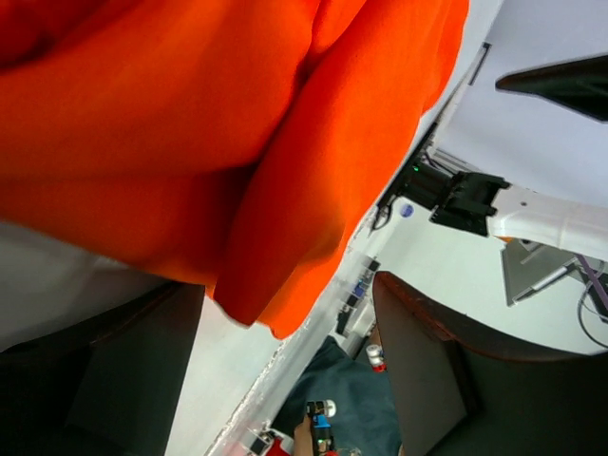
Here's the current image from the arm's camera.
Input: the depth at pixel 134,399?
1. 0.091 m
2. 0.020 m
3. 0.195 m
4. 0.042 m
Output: 1
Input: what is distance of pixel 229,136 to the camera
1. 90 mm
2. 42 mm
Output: 1
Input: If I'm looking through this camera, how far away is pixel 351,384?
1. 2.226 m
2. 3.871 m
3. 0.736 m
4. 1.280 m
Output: 4
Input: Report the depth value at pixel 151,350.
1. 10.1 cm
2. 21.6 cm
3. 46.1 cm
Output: 1
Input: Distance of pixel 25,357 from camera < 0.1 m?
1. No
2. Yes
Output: 2
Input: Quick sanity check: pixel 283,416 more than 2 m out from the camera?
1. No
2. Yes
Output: 1
